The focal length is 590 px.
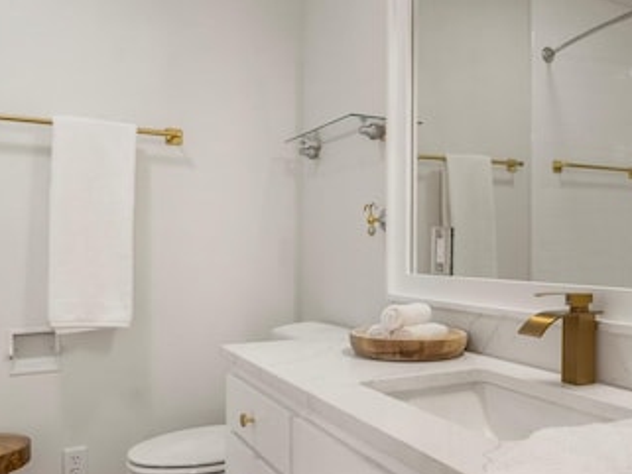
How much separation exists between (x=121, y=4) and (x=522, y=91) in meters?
1.57

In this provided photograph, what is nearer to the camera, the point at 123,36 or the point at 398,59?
the point at 398,59

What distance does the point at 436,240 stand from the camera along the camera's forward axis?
5.53 feet

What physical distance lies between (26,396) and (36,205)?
654 millimetres

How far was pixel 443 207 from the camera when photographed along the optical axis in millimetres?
1674

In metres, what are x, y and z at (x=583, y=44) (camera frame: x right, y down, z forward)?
(0.58, -0.42, 1.22)

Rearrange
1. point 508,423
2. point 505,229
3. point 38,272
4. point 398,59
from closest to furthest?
point 508,423
point 505,229
point 398,59
point 38,272

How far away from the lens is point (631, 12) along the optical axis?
1.11 metres

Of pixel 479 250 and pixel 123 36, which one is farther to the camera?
pixel 123 36

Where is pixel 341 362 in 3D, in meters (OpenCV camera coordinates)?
(0.07, 0.30, 1.37)

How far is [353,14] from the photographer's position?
2102 millimetres

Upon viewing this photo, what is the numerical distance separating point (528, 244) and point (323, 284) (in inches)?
41.9

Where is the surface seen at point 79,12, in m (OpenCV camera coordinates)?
(-0.82, -0.80, 2.22)

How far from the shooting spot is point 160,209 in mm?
2314

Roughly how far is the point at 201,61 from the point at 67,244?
0.86 m

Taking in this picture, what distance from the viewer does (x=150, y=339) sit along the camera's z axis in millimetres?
2288

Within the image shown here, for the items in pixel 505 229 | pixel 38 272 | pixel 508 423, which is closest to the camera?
pixel 508 423

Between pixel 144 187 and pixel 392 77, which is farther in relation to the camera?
pixel 144 187

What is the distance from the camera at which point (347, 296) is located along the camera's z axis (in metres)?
2.12

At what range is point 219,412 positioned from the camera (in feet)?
7.78

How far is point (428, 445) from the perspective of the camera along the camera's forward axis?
2.51ft

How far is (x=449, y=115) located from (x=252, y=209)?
1.05 meters

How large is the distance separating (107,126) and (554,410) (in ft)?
5.75
